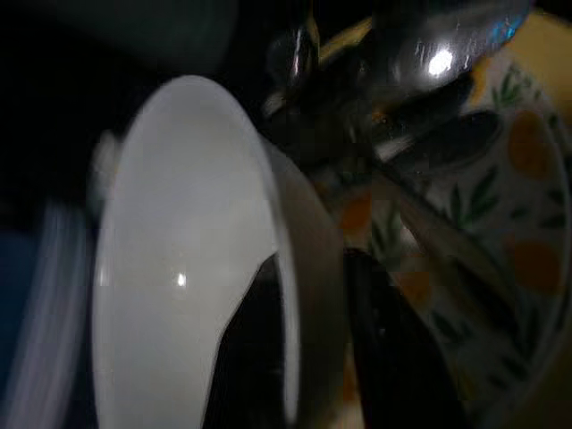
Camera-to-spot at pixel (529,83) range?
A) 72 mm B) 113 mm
B) 113 mm
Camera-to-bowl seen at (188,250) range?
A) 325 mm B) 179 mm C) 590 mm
B) 179 mm
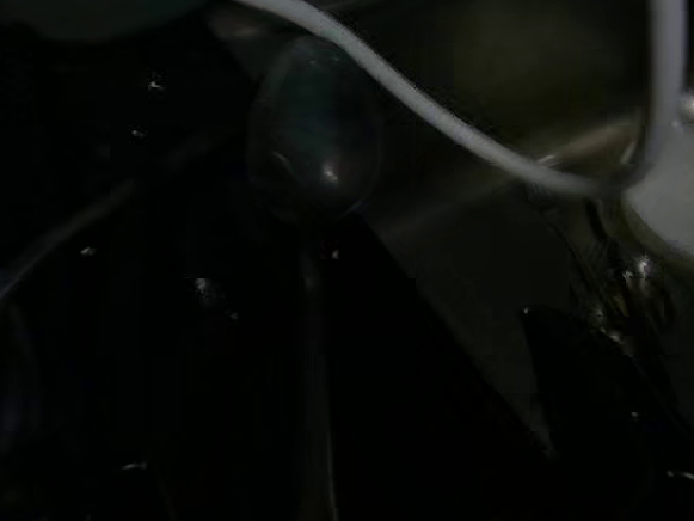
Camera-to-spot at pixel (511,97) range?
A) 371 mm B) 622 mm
A) 371 mm
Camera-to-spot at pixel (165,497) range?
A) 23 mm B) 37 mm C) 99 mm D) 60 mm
D) 60 mm
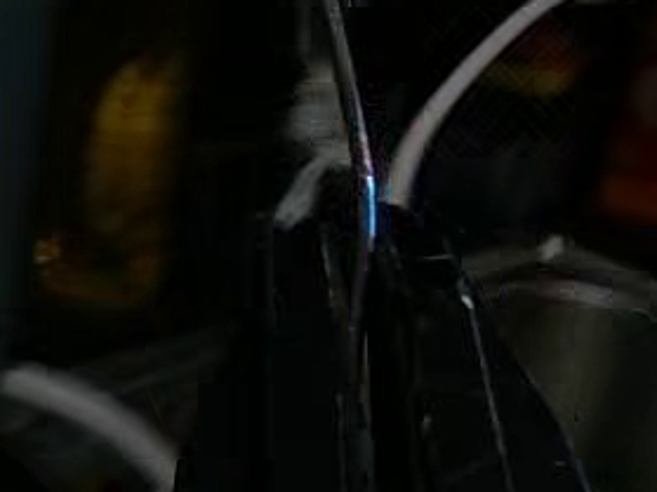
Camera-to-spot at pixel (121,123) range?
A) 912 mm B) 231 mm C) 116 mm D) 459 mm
D) 459 mm
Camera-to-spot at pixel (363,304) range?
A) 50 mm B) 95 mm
B) 95 mm
